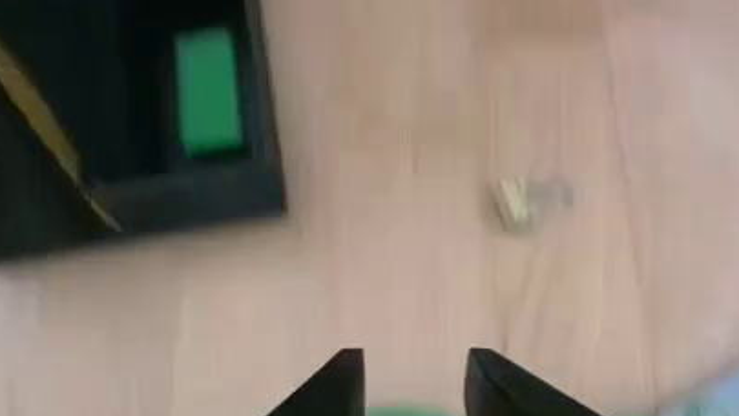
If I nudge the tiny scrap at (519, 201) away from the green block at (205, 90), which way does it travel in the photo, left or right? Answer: right
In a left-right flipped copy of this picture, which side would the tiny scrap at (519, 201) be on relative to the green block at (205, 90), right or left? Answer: left
